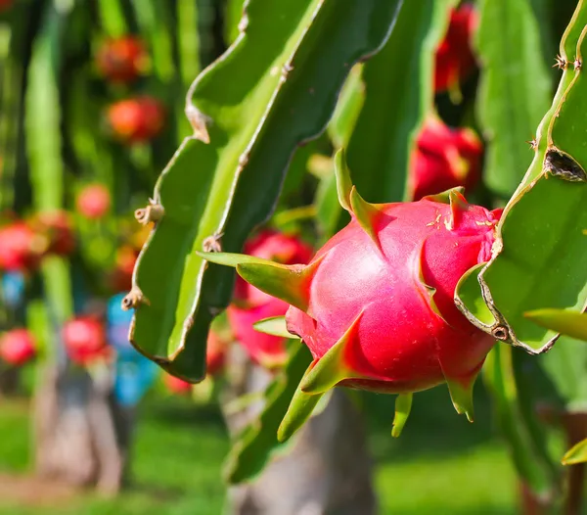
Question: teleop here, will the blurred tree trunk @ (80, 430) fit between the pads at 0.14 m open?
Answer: nope

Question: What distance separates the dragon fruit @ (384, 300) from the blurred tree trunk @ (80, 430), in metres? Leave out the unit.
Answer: 2.9

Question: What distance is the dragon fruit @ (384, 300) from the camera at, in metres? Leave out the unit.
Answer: 0.6

